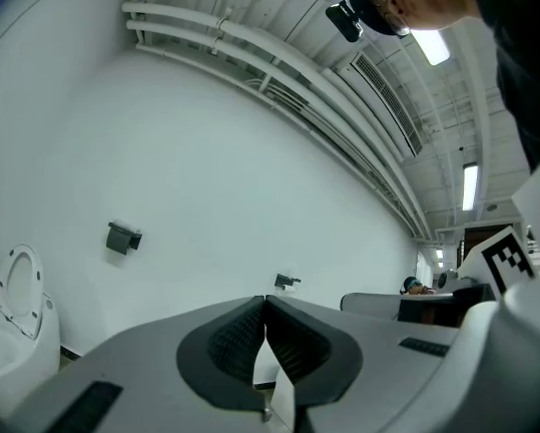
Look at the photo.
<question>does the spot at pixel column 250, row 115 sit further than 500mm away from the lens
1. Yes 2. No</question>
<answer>1</answer>
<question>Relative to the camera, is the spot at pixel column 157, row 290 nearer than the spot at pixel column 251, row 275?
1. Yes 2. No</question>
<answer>1</answer>
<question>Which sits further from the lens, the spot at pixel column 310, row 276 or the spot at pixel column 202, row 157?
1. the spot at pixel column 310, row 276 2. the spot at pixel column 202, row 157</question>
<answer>1</answer>
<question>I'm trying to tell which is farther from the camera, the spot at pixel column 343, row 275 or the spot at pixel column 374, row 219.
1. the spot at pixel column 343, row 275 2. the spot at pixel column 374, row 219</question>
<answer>2</answer>
